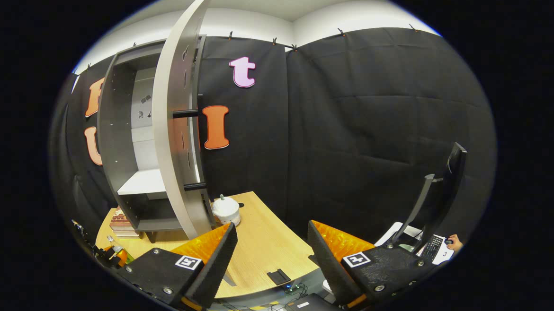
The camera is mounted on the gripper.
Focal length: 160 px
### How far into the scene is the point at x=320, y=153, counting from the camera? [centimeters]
106.2 centimeters

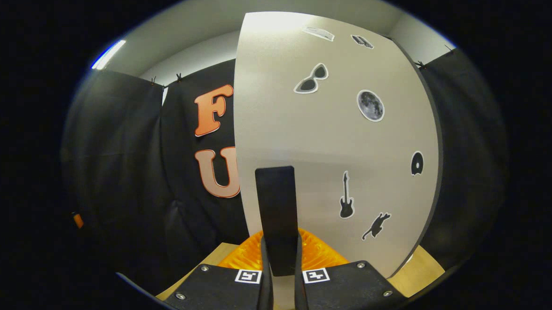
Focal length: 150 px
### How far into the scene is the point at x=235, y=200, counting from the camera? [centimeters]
69.3 centimeters

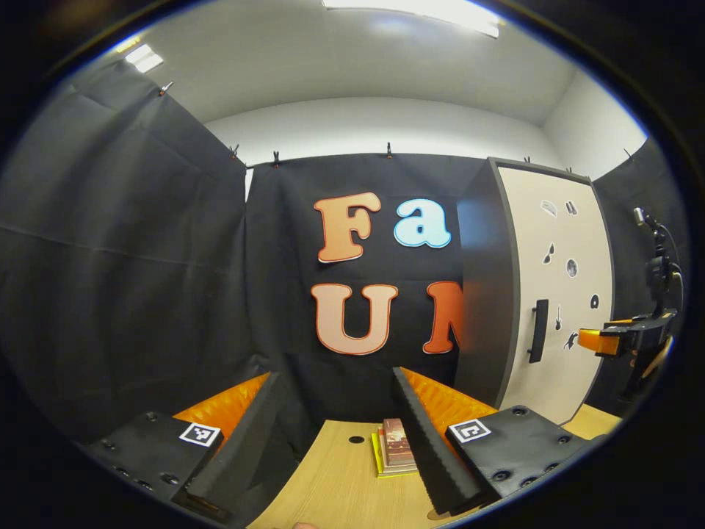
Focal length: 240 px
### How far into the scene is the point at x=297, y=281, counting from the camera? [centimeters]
98.7 centimeters

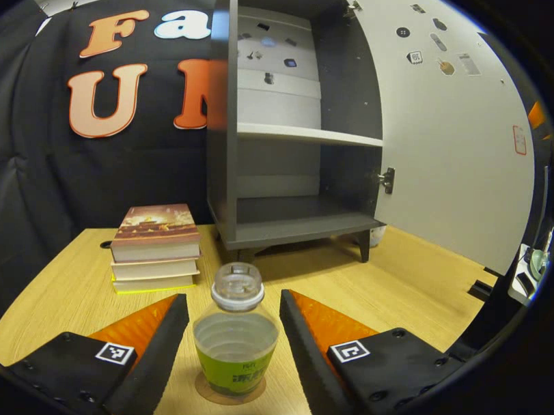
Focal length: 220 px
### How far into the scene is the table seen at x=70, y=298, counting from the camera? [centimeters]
24.7 centimeters

